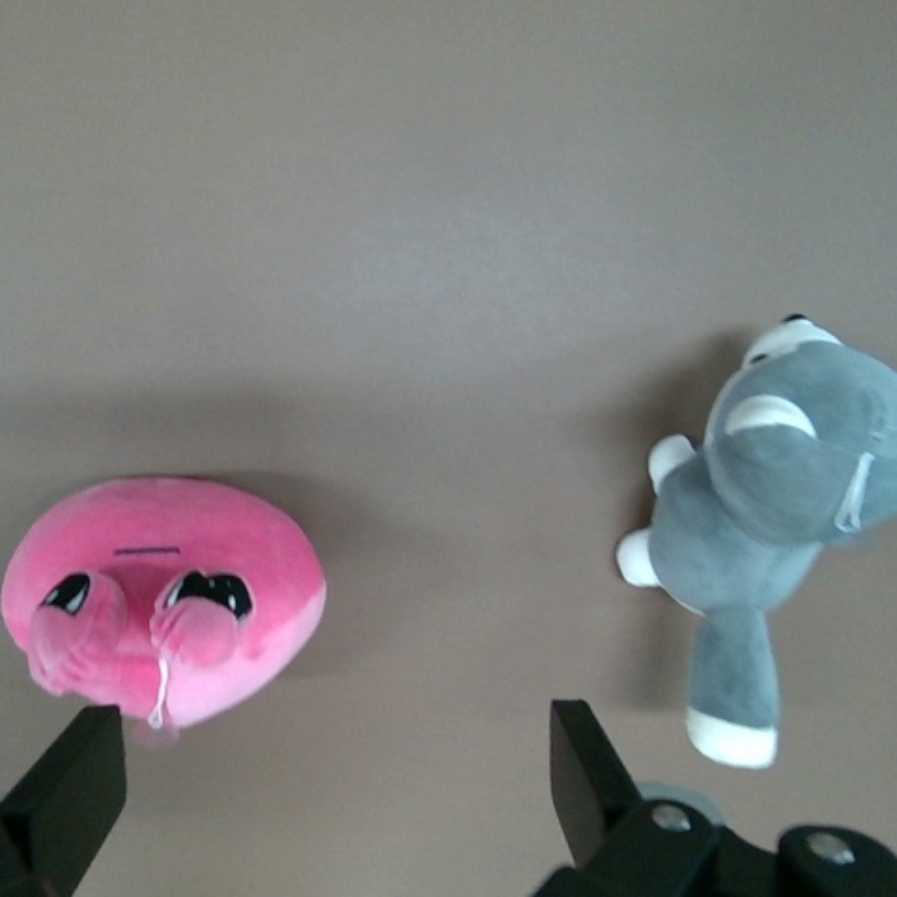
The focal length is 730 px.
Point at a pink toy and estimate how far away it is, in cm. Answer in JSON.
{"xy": [163, 597], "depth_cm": 35.2}
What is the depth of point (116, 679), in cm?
39.1
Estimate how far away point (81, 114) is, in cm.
47.0
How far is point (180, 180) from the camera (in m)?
0.479
